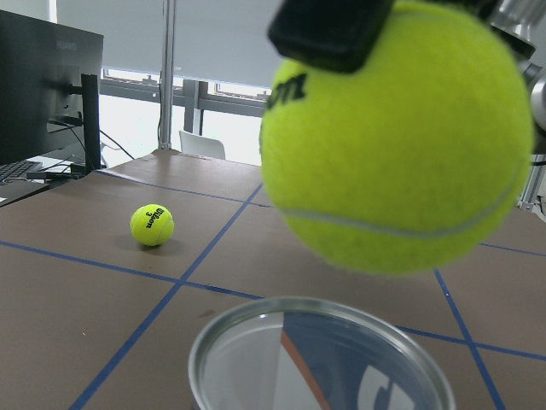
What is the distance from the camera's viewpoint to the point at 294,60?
0.100 metres

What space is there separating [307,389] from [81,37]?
1092 mm

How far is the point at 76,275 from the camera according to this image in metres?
0.544

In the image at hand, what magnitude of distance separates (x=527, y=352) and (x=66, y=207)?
2.612 feet

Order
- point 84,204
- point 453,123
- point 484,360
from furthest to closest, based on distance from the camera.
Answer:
1. point 84,204
2. point 484,360
3. point 453,123

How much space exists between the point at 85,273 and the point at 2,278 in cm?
10.0

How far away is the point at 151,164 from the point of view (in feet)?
3.767

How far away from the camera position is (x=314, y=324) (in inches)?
19.73

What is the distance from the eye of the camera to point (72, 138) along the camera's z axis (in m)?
1.111

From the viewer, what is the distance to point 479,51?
0.090 meters

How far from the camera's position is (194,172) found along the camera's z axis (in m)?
1.121

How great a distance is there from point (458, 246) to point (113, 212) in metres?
0.764

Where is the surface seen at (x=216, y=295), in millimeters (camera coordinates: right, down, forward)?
(-78, 122, 545)

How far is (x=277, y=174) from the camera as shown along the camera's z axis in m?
0.105

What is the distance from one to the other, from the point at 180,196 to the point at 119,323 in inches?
18.98

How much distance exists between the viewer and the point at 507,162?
0.299 feet

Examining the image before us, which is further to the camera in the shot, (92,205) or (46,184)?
(46,184)

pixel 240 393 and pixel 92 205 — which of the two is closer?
pixel 240 393

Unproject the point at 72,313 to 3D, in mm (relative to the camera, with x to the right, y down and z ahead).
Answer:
(-237, 126, 468)

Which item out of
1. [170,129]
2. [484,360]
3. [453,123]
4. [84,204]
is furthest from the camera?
[170,129]

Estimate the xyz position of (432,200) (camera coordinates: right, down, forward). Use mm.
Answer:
(37, -2, 93)

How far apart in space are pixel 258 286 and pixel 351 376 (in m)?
0.203

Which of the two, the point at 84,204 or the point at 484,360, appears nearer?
the point at 484,360
